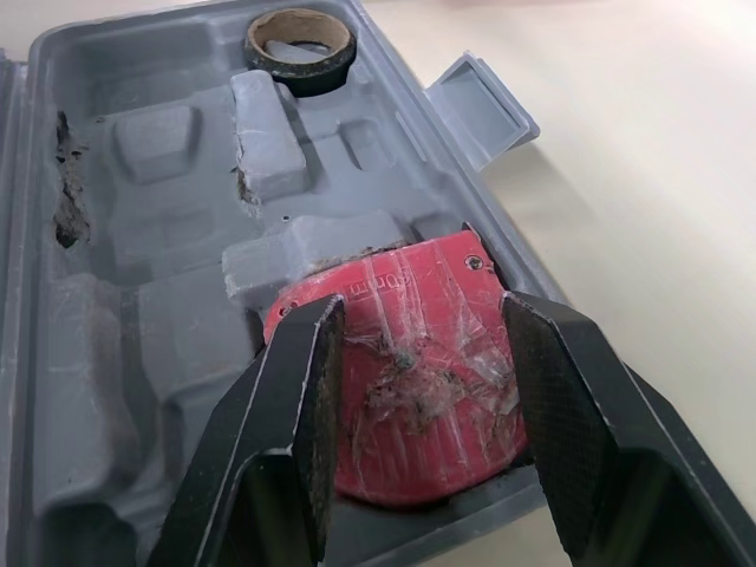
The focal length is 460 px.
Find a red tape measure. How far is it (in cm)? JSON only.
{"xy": [402, 383], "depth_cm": 9.8}
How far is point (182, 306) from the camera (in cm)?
12.1
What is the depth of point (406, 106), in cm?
15.6
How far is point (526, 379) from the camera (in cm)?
9.6
